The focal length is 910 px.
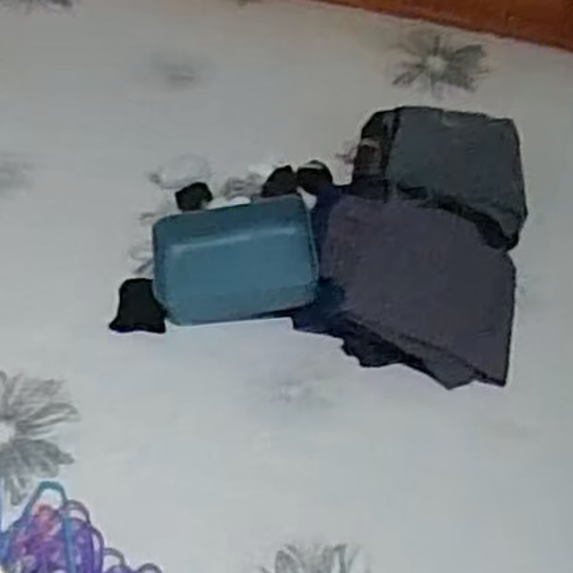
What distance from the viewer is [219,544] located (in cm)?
110.3

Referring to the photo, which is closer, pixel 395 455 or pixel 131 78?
pixel 395 455

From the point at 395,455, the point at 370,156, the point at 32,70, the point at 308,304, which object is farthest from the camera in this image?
the point at 32,70

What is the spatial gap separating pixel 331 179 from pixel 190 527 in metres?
0.748

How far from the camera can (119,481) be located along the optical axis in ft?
3.775

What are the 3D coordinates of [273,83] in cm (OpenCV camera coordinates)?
(-2.6, -40.5, 185.7)

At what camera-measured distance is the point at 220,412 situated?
1235mm

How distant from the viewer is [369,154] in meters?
1.602

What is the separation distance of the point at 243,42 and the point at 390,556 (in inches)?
49.07

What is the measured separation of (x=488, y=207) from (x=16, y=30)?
1.055 metres

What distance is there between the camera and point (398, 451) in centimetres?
122.2

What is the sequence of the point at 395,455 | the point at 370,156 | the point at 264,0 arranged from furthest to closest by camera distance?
the point at 264,0
the point at 370,156
the point at 395,455

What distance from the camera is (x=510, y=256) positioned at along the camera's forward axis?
1572 mm

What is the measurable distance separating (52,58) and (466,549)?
1305mm

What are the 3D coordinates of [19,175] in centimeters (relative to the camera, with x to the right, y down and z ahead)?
(-47.0, -19.3, 161.7)

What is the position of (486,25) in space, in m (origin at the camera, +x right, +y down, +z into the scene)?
(0.441, -0.573, 2.049)

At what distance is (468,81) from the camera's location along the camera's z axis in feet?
6.372

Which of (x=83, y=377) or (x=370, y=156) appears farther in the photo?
(x=370, y=156)

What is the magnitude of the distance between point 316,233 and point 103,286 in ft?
1.122

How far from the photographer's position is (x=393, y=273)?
4.721ft

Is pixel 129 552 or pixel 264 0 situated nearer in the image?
pixel 129 552

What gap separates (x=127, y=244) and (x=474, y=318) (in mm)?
567

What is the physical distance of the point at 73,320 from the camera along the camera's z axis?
137.7 cm
